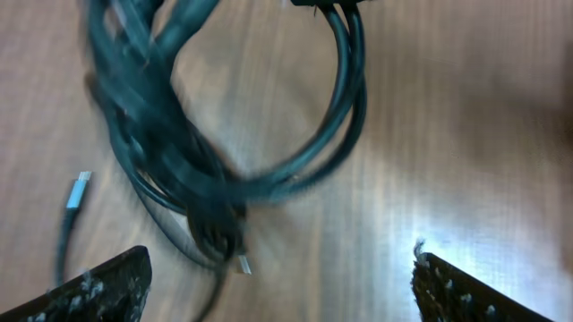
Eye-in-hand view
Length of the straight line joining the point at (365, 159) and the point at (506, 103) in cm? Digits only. 12.7
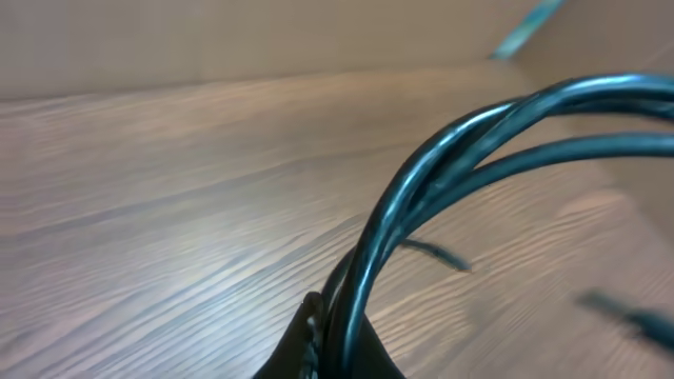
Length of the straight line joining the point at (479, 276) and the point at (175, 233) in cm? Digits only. 38.9
